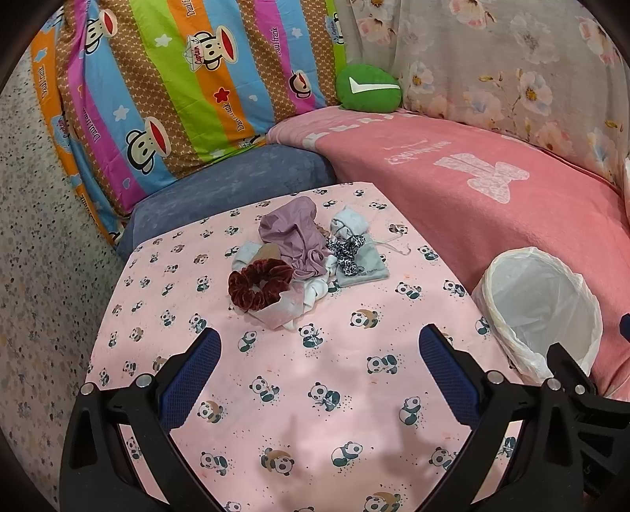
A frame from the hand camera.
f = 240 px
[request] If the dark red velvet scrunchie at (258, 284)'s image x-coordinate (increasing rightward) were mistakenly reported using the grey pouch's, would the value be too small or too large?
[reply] Too large
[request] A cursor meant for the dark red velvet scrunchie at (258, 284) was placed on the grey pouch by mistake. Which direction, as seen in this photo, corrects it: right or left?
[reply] Left
